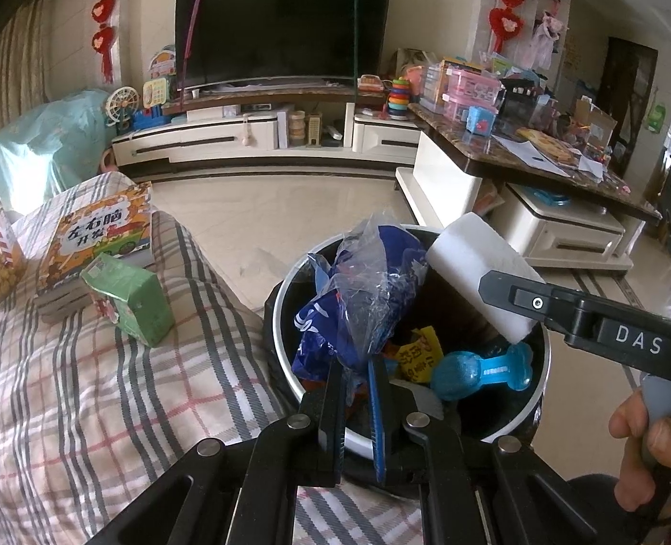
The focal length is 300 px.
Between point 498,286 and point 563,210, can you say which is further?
point 563,210

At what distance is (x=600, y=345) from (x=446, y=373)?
17.4cm

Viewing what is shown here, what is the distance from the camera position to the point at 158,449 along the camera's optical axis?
133 millimetres

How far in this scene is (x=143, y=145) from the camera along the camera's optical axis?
1381 millimetres

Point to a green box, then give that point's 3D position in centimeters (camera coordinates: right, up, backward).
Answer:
[130, 297], at (-13.6, -1.4, -16.0)

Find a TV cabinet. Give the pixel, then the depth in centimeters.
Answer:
[266, 132], 141.3 centimeters

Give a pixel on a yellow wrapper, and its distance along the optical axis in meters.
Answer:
[419,350], 0.263 meters

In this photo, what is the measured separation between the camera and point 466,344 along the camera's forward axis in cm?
26.4

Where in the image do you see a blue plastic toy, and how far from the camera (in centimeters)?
[481,370], 20.3 centimeters

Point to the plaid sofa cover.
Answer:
(113, 415)

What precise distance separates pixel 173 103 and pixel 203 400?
1.785 m

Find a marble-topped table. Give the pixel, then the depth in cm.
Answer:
(480,147), 72.4 cm

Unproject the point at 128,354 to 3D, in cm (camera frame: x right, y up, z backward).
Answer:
(-15.7, -5.8, -17.5)

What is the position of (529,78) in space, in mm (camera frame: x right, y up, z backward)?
(821, 876, -871)

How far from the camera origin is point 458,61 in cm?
85.5

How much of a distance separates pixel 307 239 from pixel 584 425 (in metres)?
1.198

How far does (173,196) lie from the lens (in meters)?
1.399

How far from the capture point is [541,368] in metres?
0.153

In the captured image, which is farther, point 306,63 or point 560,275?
point 306,63

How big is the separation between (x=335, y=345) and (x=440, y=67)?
1.164 metres

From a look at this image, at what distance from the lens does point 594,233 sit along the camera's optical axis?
83.5 centimetres

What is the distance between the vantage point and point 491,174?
2.245 ft

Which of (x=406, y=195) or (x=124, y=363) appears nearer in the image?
(x=124, y=363)
